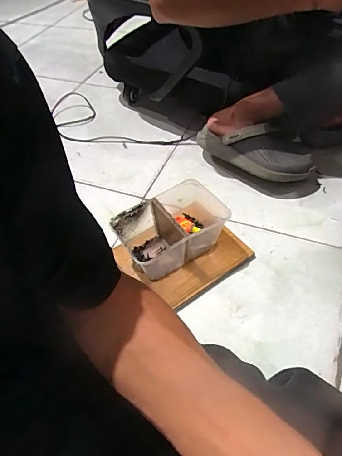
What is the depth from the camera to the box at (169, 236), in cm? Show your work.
Edges: (129, 254), (220, 200)
True size parallel to the image plane: about 18.2 cm
Size in the image = sqrt((220 - 129)^2 + (254 - 200)^2) = 106 px
Focal length: about 340 px
Distance from the camera = focal length * true size / size in the image = 340 * 18.2 / 106 = 58.4 cm
